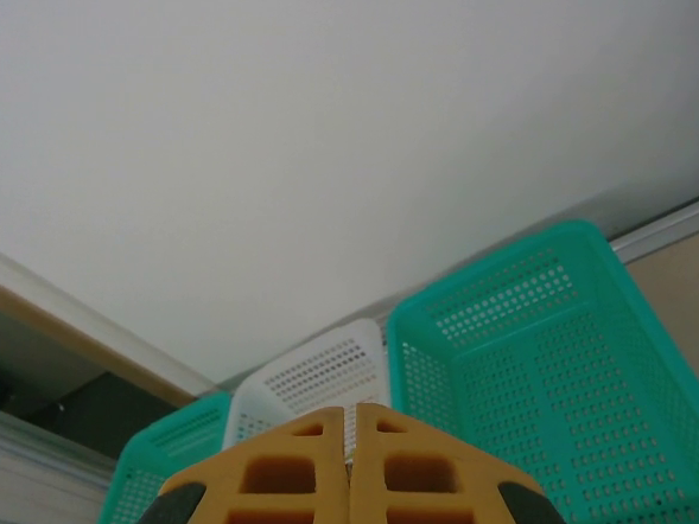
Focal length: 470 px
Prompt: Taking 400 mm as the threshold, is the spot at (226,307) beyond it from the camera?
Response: yes

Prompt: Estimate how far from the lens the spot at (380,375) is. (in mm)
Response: 545 mm

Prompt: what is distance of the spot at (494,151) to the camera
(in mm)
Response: 555 mm

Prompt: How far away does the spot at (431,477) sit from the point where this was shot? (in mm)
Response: 73 mm

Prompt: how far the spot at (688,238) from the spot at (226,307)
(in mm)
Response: 632 mm

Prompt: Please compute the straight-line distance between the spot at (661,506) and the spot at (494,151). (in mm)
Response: 387 mm

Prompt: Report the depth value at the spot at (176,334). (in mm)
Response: 801 mm

